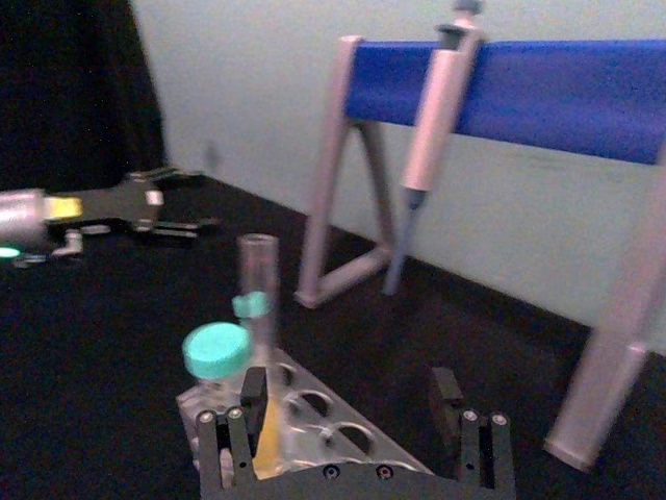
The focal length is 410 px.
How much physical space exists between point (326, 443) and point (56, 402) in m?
0.24

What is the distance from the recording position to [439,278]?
50.2 centimetres

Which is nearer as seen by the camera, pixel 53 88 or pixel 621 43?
pixel 621 43

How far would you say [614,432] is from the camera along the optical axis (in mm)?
308

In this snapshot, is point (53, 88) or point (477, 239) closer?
point (477, 239)

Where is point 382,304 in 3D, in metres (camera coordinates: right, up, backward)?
(0.058, -0.061, -0.460)

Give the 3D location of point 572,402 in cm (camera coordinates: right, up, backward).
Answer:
(16.7, -10.5, -28.0)

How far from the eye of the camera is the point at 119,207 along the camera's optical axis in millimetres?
380

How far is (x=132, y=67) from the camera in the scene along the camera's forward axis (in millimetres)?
858

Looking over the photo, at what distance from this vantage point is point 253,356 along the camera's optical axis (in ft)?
0.78

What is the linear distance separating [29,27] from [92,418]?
0.78m

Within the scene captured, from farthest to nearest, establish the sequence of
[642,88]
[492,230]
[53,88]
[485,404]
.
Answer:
[53,88] → [492,230] → [485,404] → [642,88]

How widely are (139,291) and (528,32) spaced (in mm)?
488

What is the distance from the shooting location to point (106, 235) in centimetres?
38.4

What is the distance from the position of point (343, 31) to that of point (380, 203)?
0.719 ft

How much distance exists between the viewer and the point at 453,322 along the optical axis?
0.43 meters

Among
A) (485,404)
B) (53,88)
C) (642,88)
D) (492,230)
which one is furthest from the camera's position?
(53,88)

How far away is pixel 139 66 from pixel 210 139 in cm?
24.1

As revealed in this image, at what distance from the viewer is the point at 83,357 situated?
0.38 m

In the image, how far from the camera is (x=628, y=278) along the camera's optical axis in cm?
24.7

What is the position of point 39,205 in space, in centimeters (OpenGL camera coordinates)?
(-25.4, 3.9, -35.4)

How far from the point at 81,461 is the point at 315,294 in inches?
9.93

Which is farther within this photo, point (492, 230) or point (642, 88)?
point (492, 230)
